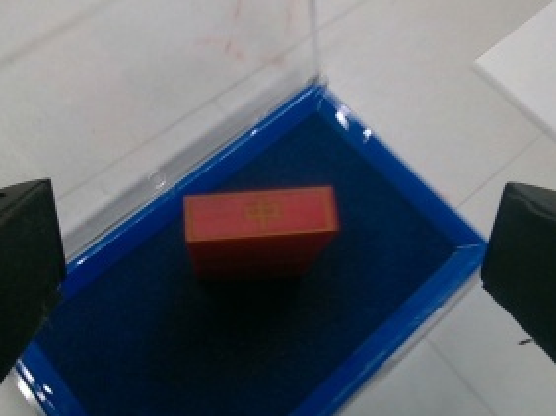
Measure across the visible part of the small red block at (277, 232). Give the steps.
Physical size ≈ 3.3 cm
Opposite edges: (185, 239), (338, 228)
Size in pixels = √((338 − 185)² + (239 − 228)²) = 153 px
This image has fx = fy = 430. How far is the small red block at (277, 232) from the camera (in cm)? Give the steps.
Depth = focal length × physical size / size in pixels = 430 × 3.3 / 153 = 9.3 cm
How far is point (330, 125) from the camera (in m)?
0.148
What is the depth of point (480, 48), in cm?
17.9
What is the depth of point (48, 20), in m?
0.176
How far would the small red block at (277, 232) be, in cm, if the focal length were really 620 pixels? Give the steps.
Depth = focal length × physical size / size in pixels = 620 × 3.3 / 153 = 13.4 cm
